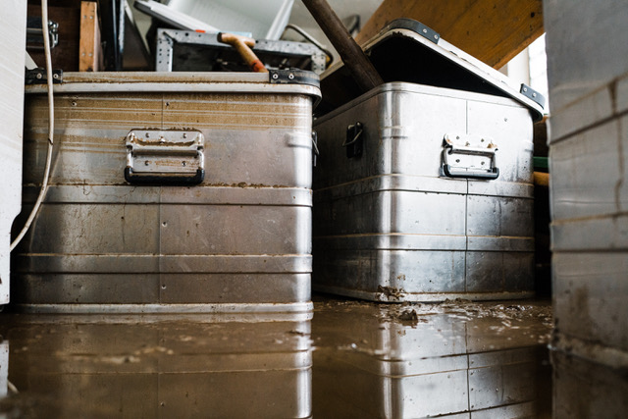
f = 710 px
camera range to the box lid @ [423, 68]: 125.1 cm.
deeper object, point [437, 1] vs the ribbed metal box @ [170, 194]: Point [437, 1].
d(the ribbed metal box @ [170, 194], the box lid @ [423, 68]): 52.5 cm.
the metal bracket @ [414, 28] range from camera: 111.7 cm.
